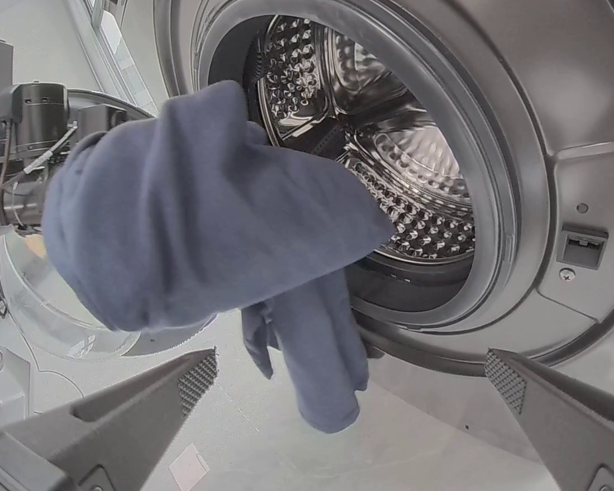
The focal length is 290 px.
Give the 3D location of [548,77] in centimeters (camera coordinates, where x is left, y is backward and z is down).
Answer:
(-8.2, -6.8, -5.6)

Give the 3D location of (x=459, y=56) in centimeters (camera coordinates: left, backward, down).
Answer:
(-5.8, -8.7, -7.3)

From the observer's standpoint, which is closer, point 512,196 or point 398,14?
point 398,14

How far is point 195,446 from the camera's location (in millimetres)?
588

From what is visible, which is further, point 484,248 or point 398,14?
point 484,248

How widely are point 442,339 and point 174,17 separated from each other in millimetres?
385

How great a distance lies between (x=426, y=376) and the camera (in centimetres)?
32.3

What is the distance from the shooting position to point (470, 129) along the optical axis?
0.338 ft

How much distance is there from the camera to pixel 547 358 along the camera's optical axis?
15.5 centimetres

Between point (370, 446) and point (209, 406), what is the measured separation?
1.307ft

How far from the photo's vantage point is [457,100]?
0.10 m

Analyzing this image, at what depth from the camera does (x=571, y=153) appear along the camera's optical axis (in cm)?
7.9

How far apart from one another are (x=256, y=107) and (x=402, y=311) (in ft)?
0.93

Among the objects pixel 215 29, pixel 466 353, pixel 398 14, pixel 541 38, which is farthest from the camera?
pixel 466 353

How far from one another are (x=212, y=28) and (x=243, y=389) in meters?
0.70

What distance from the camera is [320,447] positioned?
498mm

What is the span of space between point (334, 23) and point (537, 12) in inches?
3.44

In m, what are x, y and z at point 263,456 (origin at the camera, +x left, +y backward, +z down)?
(0.096, -0.524, 0.424)

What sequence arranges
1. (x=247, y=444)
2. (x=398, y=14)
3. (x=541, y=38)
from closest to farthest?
(x=541, y=38), (x=398, y=14), (x=247, y=444)

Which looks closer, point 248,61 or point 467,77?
point 467,77

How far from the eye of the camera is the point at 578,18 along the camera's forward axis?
4.6 cm

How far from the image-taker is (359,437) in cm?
48.6

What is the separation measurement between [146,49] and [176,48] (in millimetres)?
79
